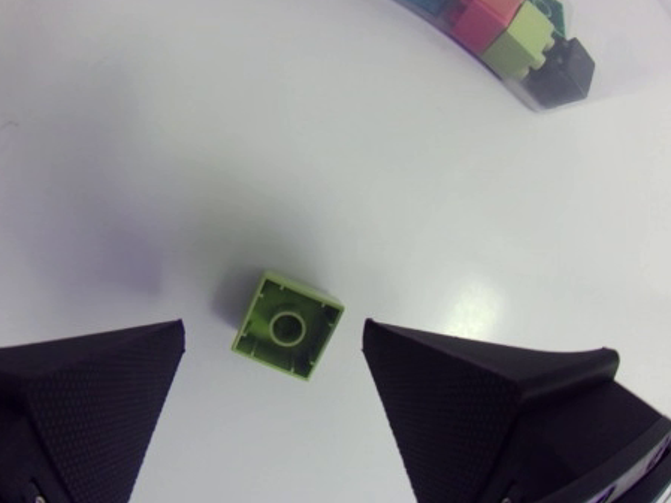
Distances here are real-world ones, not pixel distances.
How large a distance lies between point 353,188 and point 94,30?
0.164 m

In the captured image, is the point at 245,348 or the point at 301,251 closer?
the point at 245,348

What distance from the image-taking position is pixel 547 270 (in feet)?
0.508

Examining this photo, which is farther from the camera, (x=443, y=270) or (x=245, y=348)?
(x=443, y=270)

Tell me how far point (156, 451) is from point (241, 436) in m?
0.049

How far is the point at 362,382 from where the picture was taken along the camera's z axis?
0.145m

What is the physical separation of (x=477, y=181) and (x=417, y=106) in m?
0.044

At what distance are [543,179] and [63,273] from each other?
24.7 cm

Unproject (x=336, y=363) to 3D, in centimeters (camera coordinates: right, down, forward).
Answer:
(0.2, 4.9, 14.3)

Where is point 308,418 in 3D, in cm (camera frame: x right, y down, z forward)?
(-1.0, 7.7, 14.3)

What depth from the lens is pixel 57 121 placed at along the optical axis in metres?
0.120

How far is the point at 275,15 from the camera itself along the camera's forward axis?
0.434ft

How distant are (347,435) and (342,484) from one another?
3.4cm

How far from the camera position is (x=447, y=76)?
14.4 centimetres

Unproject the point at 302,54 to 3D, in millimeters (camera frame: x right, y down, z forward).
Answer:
(-12, -89, 135)

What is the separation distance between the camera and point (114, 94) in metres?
0.124

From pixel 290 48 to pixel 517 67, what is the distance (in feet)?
0.358

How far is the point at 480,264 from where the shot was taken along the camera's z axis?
149mm

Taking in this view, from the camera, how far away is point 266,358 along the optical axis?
0.118 meters

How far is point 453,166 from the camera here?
5.72 inches
